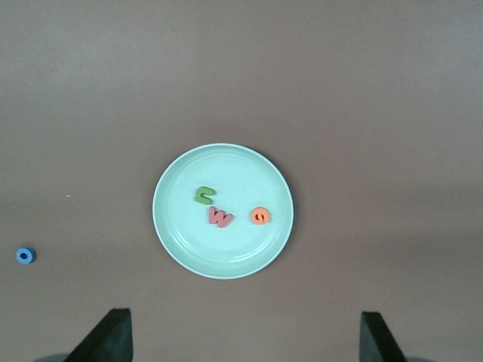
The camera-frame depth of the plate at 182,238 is 22.5 inches.
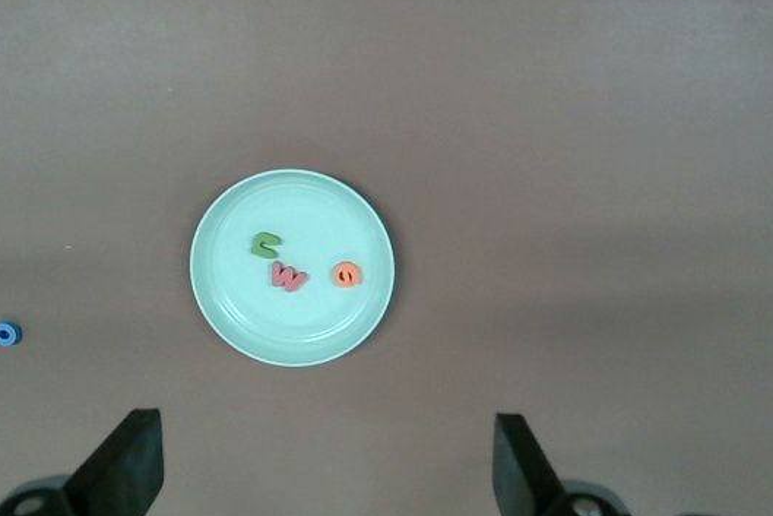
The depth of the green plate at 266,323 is 22.7 inches.
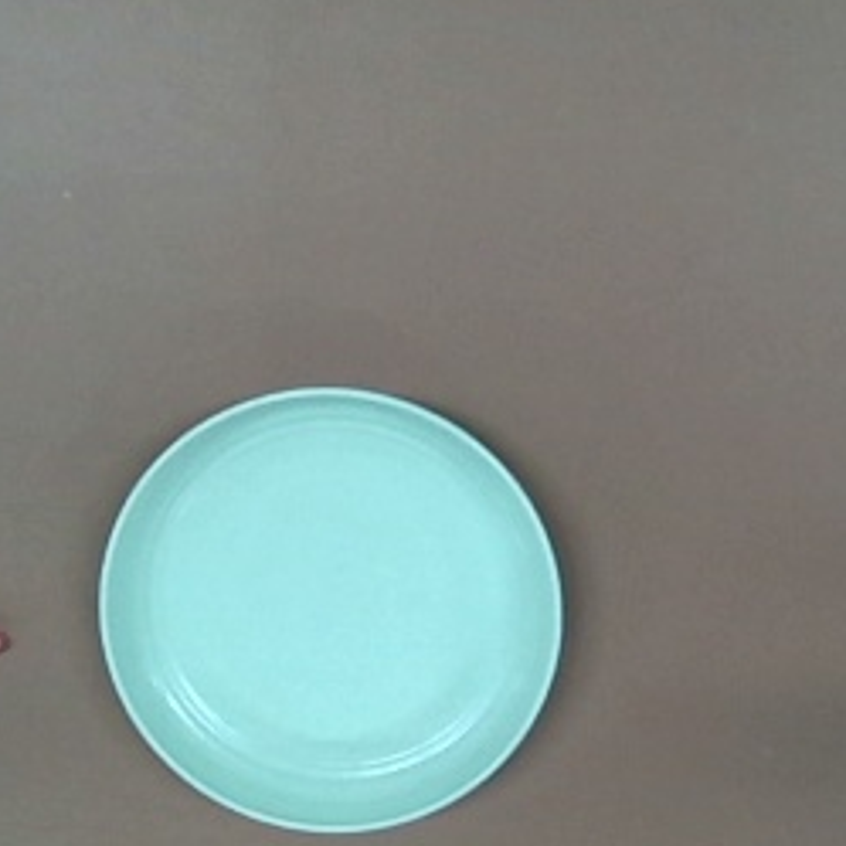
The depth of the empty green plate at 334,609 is 23.0 inches.
